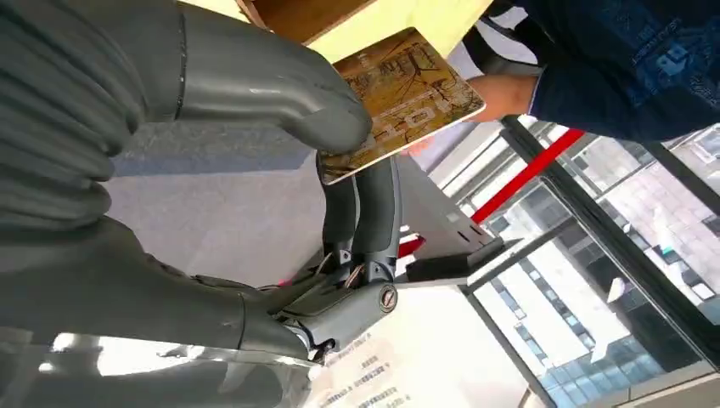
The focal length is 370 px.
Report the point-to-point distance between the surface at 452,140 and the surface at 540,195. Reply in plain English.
The 3D distance between the surface at 452,140 and the surface at 540,195 comes to 3.0 feet.
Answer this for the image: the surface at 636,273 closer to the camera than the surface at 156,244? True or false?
False.
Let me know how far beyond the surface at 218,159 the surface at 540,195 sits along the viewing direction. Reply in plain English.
The offset in depth of the surface at 540,195 relative to the surface at 218,159 is 4.8 feet.
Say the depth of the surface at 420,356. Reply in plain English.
Looking through the camera, the surface at 420,356 is about 10.1 feet away.
